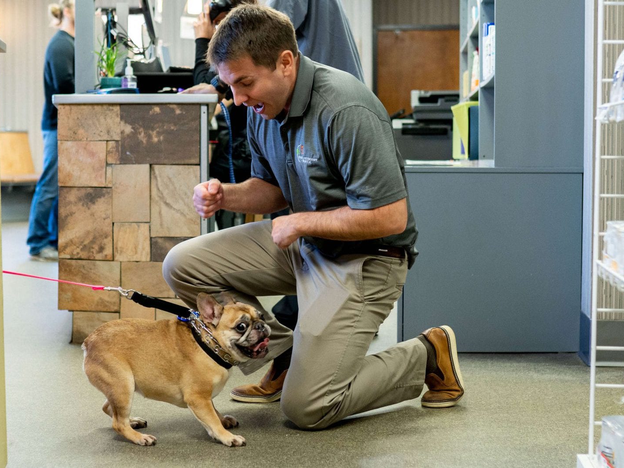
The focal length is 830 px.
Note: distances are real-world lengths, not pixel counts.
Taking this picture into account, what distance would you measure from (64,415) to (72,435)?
0.17 meters

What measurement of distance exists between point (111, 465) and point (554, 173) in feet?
5.81

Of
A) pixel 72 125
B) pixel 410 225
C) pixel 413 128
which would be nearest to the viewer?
pixel 410 225

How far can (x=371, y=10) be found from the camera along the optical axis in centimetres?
894

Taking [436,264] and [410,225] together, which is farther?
[436,264]

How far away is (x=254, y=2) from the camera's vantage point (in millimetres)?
2732

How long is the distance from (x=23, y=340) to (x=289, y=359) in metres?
1.17

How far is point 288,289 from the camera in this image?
225 centimetres

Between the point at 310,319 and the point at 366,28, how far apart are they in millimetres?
7360

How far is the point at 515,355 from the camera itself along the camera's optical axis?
285 cm

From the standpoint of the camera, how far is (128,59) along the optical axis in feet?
11.0

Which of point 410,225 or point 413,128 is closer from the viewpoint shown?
point 410,225

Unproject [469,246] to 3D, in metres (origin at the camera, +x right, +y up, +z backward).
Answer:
(0.52, -0.04, -2.82)

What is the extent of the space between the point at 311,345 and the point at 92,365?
20.1 inches

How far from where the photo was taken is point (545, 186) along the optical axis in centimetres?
282

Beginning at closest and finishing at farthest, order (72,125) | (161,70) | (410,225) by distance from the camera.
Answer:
(410,225) → (72,125) → (161,70)

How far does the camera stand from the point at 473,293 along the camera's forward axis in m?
2.83

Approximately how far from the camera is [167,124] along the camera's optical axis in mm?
2753

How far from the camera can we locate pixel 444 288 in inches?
111

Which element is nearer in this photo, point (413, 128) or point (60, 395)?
point (60, 395)

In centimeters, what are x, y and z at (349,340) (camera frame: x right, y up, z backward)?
(9, -25, -200)

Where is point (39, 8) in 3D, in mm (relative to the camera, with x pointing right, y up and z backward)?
(-3055, 2525, -9129)

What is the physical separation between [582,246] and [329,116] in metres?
1.25
